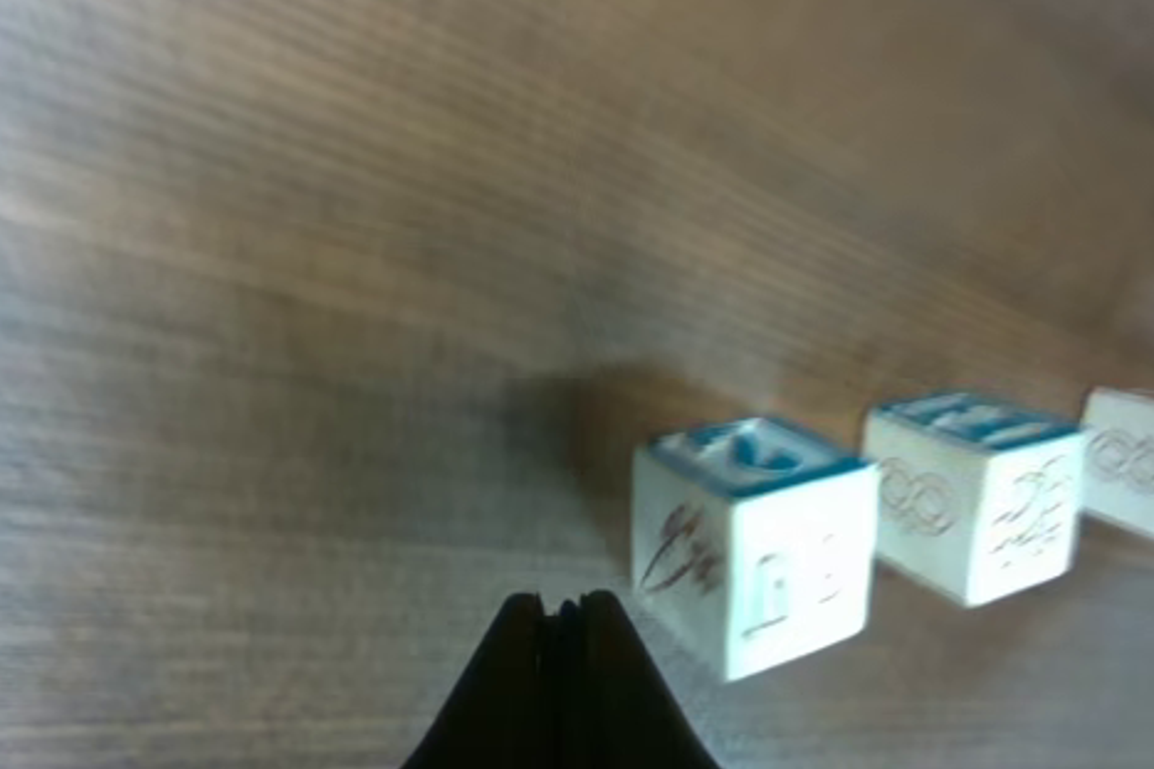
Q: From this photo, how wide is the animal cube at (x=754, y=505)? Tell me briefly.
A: roughly 39 mm
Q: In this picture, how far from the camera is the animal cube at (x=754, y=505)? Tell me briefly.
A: It's 116 mm away.
